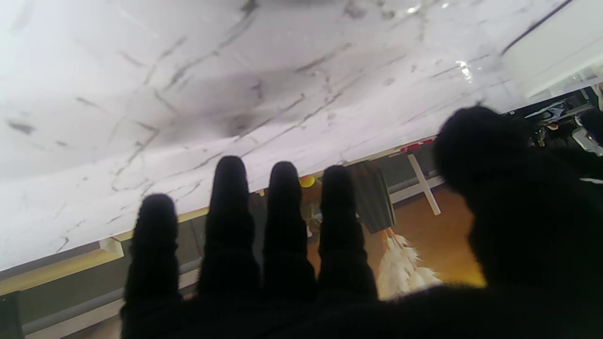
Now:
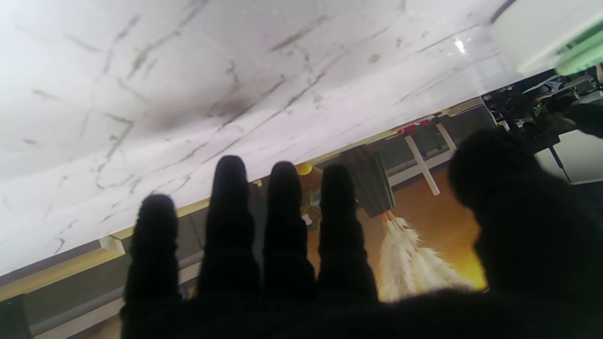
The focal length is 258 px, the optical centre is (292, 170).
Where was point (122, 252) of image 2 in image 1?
[121, 254]
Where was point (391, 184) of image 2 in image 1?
[392, 201]
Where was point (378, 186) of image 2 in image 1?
[379, 202]
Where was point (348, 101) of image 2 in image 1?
[359, 119]
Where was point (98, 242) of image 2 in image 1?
[98, 243]
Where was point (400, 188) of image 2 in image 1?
[401, 205]
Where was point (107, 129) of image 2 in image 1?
[134, 136]
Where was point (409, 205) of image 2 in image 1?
[409, 224]
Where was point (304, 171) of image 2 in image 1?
[306, 183]
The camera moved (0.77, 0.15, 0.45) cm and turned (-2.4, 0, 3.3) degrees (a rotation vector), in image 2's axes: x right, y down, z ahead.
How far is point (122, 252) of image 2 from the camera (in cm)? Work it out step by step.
Same point in image 1: (121, 254)
Lens distortion: small
Without the rotation = (121, 254) rotated by (2.4, 0, -3.3) degrees = (128, 252)
Disparity in x = 128 - 122 = 6 px, too small to triangulate
Depth by eye ≈ 50.2 cm
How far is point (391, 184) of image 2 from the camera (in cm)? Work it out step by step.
Same point in image 1: (392, 201)
Lens distortion: small
Without the rotation = (392, 201) rotated by (2.4, 0, -3.3) degrees = (393, 184)
Disparity in x = 393 - 391 = 2 px, too small to triangulate
Depth by eye ≈ 71.4 cm
